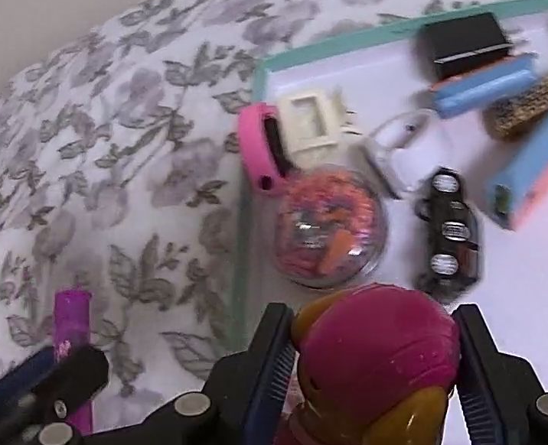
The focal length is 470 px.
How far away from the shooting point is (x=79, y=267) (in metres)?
0.38

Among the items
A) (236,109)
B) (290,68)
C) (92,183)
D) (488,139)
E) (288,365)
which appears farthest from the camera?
(92,183)

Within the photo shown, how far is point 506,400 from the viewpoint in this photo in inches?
2.95

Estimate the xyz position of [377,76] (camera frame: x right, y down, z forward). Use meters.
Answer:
(0.072, -0.104, 0.318)

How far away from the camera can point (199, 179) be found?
0.36 meters

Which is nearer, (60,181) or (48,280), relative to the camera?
(48,280)

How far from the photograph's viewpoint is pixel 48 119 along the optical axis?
0.53 meters

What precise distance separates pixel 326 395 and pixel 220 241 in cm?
23.4

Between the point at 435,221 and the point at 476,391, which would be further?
the point at 435,221

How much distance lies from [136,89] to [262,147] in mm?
244

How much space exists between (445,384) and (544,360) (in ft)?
0.47

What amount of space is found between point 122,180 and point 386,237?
0.826 ft

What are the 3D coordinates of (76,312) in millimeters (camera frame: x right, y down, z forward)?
(-87, 39, 189)

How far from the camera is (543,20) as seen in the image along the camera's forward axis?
0.874ft

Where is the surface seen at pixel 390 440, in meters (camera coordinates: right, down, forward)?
(0.022, 0.045, 0.088)

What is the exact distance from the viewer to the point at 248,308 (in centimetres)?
28.6

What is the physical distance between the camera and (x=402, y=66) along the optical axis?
0.31 metres

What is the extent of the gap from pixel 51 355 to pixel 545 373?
0.23 m

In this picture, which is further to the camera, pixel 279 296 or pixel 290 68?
pixel 290 68

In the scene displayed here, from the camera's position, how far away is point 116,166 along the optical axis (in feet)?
1.36

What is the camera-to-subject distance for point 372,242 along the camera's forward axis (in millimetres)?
242

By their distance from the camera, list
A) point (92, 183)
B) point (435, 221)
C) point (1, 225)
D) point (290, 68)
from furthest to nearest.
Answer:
point (1, 225)
point (92, 183)
point (290, 68)
point (435, 221)

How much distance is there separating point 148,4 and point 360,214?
1.488 ft
